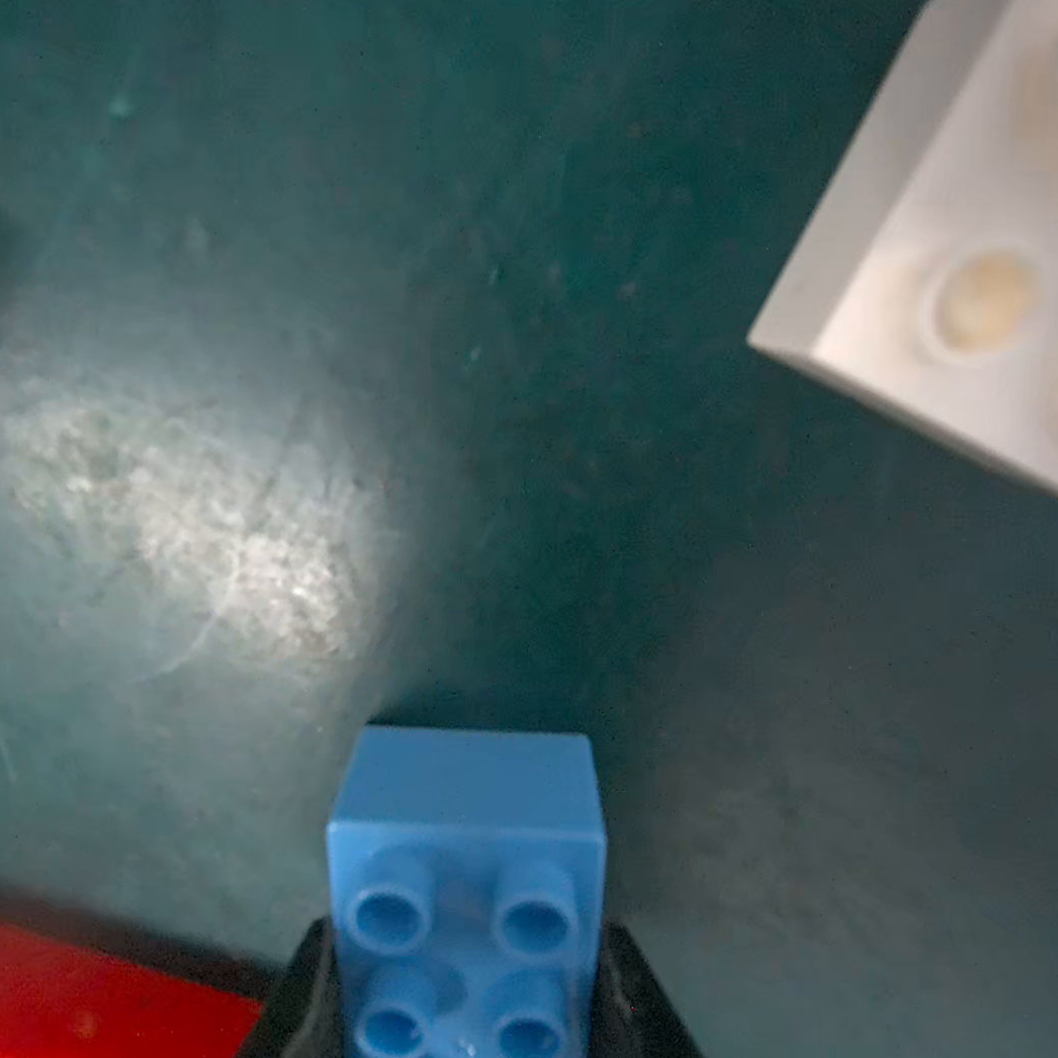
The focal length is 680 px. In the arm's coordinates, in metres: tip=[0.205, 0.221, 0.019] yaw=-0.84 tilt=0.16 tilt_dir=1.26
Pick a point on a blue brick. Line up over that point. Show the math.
Blue brick: at (468, 833)
Going straight down, the gripper lands at: (470, 971)
Error right in the picture ≈ 0.000 m
Error up in the picture ≈ 0.028 m
Picture right, in the arm's axes = (cos(yaw), sin(yaw)) = (cos(-0.84), sin(-0.84)) = (0.667, -0.745)
Picture up, in the arm's axes = (-sin(yaw), cos(yaw)) = (0.745, 0.667)
Move = error right * picture right + error up * picture up = 0.000 * (0.667, -0.745) + 0.028 * (0.745, 0.667) = (0.021, 0.019) m
Target = tip + move = (0.205, 0.221) + (0.021, 0.019) = (0.226, 0.240) m
Length of the move = sqrt(0.021^2 + 0.019^2) = 0.028 m
Already lined up (within 0.02 m)? 0.028 >= 0.02, so no
